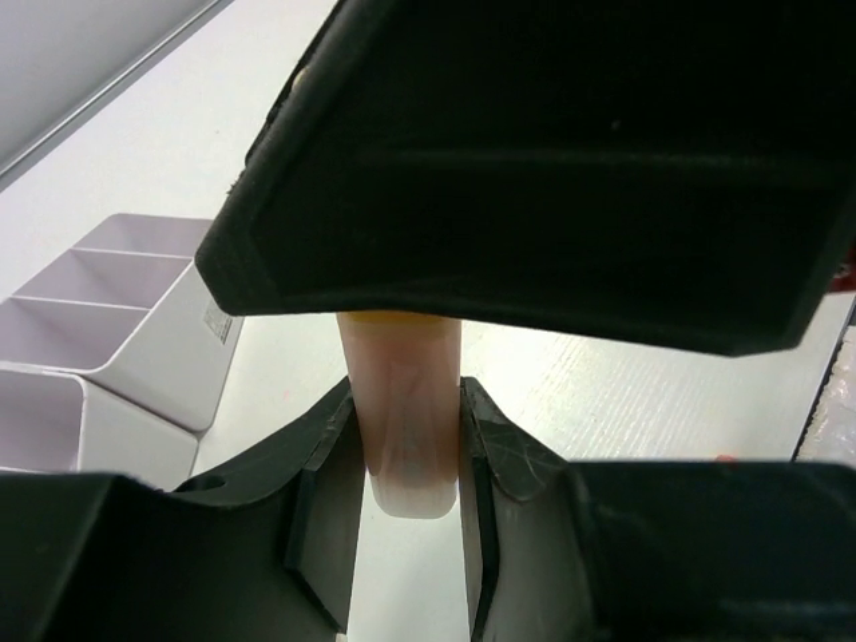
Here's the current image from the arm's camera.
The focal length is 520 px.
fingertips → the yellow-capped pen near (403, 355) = 5 centimeters.
